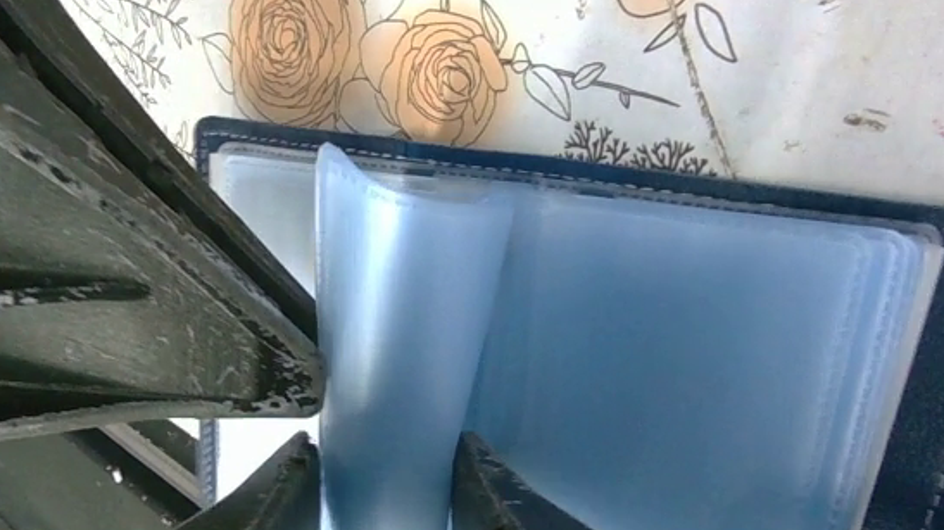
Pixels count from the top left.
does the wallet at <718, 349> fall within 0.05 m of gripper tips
No
